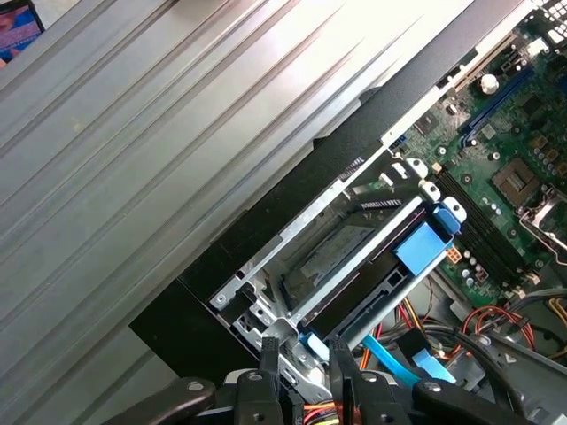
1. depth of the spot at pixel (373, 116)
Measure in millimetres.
186 mm
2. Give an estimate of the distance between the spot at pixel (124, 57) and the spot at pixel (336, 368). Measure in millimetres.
353 mm
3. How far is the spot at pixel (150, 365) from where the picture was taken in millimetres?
349 mm
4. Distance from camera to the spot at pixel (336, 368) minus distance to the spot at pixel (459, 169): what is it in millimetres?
-230 mm
